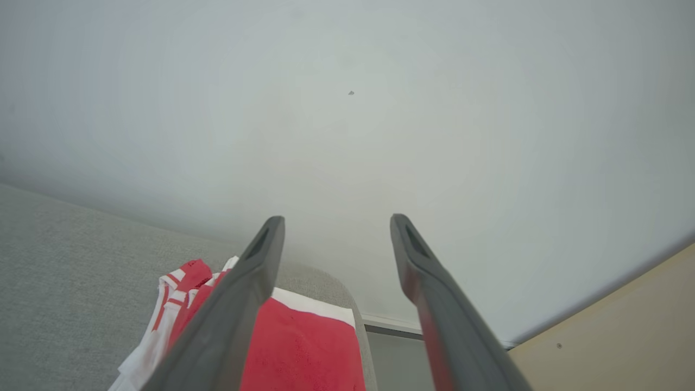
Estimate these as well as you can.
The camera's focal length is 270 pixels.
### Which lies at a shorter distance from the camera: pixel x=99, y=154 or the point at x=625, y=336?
pixel x=99, y=154

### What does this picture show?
Two dark gripper fingers reach toward a red and white piece of fabric lying on a grey surface, with a plain pale wall behind it.

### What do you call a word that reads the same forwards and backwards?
A palindrome

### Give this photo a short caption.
Red and white cloth near a gripper

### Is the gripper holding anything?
No, nothing is between its fingers

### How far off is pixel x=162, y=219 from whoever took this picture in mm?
430 mm

